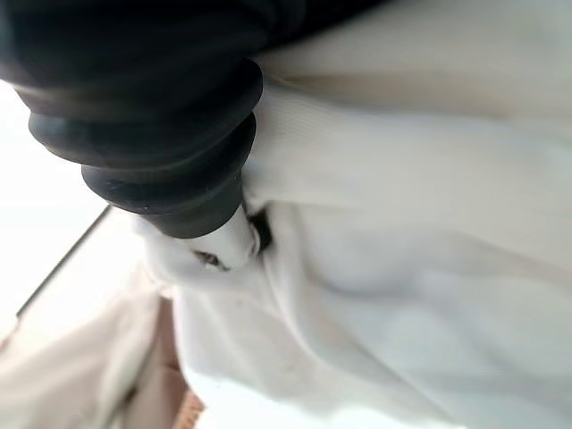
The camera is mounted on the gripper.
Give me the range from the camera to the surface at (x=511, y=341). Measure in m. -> 0.087 m
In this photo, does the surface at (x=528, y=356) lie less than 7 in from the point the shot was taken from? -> yes
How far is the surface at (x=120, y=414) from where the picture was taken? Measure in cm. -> 38.8 cm
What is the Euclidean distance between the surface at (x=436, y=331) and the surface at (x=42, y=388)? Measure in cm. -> 48.8 cm
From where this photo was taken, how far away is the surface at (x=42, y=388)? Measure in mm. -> 371 mm
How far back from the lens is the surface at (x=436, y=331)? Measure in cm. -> 9.3 cm
